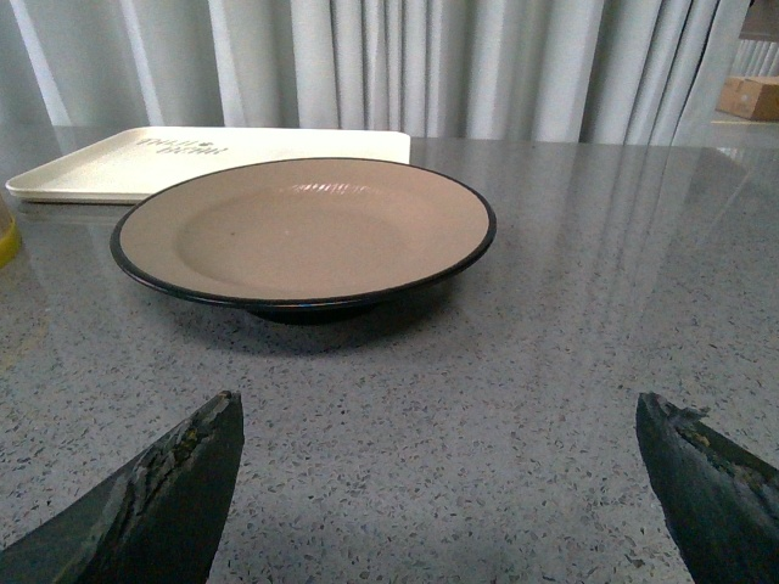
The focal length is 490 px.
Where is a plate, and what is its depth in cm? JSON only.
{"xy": [306, 231], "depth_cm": 34.9}
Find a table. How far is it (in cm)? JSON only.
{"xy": [549, 402], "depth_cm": 22.6}
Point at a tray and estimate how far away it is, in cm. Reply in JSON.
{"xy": [183, 158], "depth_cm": 57.5}
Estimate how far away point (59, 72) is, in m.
0.693
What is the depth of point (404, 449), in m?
0.200
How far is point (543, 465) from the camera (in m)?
0.194
